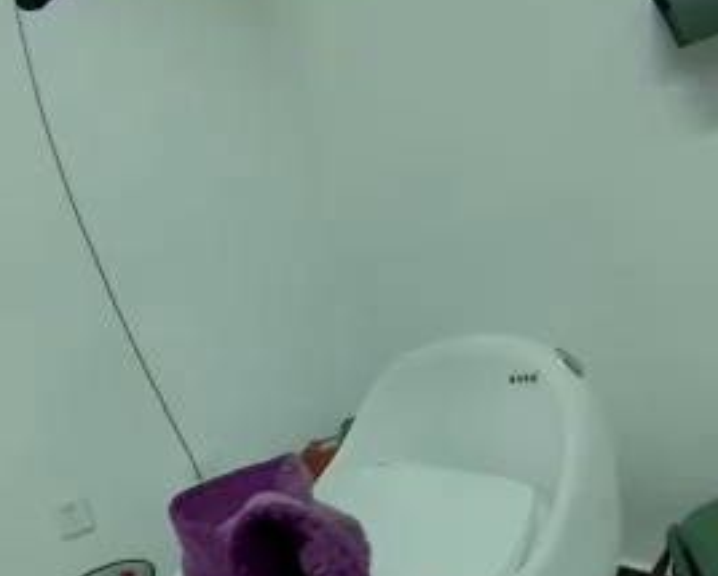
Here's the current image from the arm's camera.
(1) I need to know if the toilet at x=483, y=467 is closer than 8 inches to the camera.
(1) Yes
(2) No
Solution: (2)
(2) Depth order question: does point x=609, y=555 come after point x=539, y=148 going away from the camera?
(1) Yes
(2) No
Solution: (2)
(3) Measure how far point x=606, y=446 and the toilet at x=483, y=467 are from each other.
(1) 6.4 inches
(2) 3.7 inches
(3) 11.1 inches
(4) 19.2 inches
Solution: (1)
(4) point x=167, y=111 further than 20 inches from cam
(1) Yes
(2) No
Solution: (1)
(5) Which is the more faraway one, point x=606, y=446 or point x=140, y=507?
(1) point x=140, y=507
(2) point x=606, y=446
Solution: (1)
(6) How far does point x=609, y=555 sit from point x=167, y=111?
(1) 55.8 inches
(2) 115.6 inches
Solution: (1)
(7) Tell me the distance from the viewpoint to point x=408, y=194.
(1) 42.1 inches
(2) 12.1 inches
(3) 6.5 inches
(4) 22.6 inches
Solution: (1)
